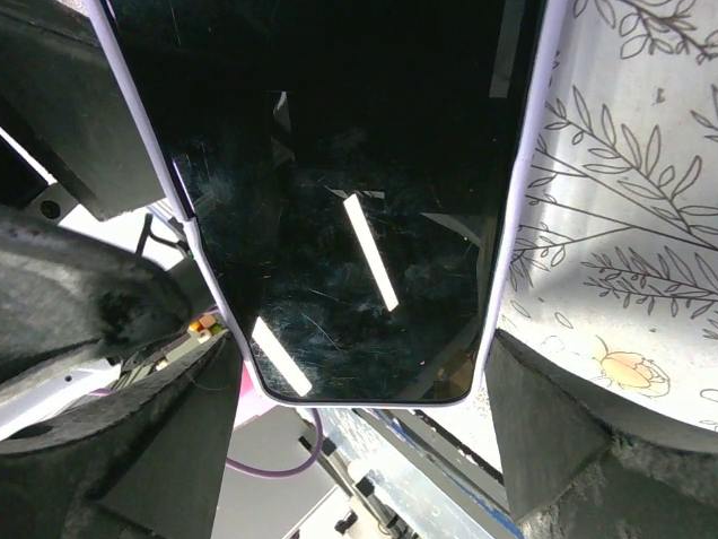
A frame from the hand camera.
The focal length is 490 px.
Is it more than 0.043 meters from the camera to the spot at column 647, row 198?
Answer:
Yep.
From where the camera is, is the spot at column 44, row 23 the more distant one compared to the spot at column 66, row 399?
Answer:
Nope.
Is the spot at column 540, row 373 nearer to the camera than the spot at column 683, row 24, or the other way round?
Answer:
The spot at column 683, row 24.
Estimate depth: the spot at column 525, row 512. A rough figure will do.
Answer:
0.11 meters.
